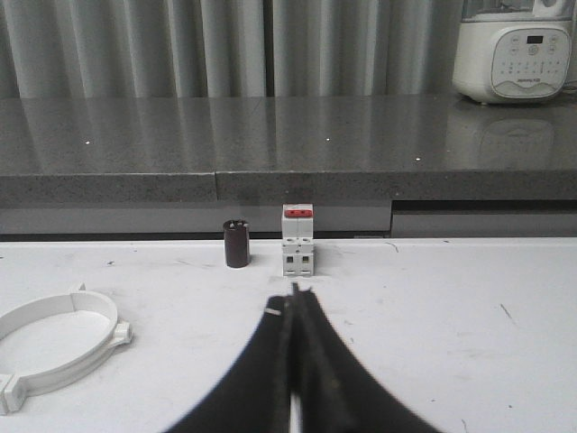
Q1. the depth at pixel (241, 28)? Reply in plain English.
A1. Roughly 1122 mm.

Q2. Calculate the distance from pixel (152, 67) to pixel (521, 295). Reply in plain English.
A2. About 1018 mm, straight-line.

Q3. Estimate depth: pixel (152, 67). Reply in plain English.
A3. Close to 1160 mm.

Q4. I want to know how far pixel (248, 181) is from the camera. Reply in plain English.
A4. Roughly 565 mm.

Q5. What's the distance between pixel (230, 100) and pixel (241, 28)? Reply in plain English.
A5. Around 186 mm.

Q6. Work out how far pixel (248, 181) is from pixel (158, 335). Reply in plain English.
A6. Somewhere around 222 mm.

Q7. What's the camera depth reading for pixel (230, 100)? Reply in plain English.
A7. Pixel (230, 100) sits about 1108 mm away.

